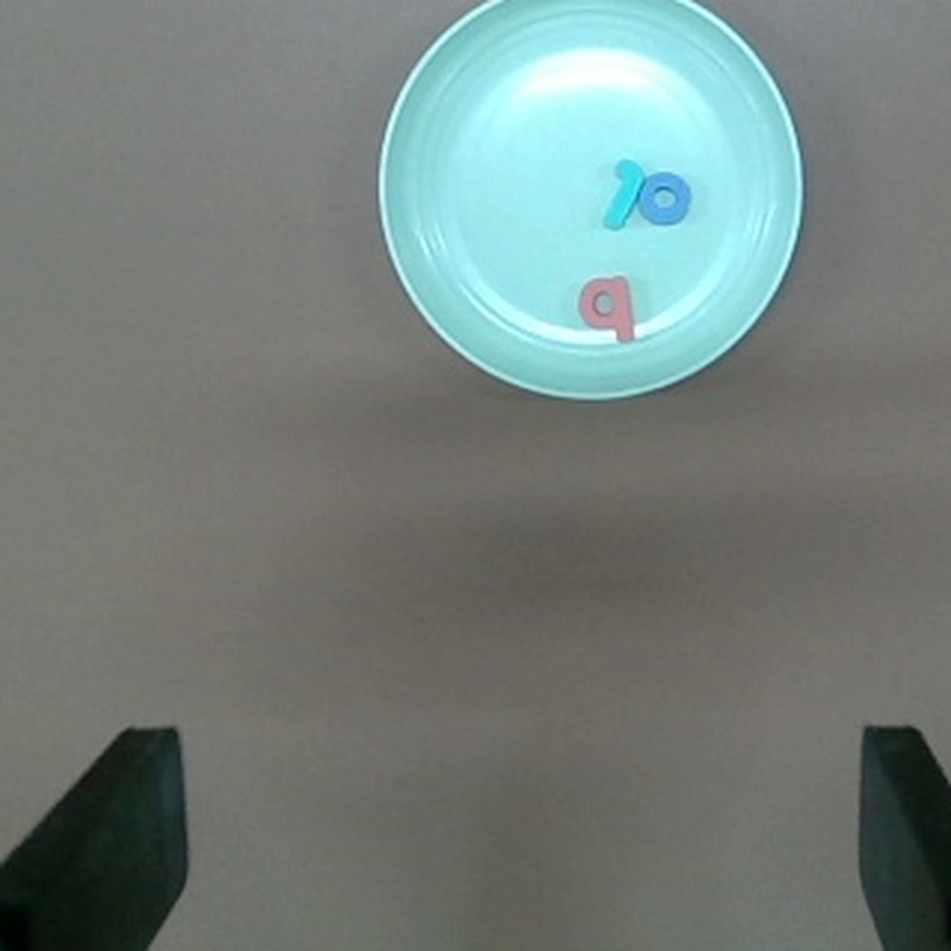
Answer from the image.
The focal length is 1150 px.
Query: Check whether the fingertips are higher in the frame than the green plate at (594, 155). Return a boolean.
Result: False
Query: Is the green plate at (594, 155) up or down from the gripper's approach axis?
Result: Up
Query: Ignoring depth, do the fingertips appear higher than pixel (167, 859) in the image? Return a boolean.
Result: True
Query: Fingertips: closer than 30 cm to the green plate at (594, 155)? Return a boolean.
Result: False
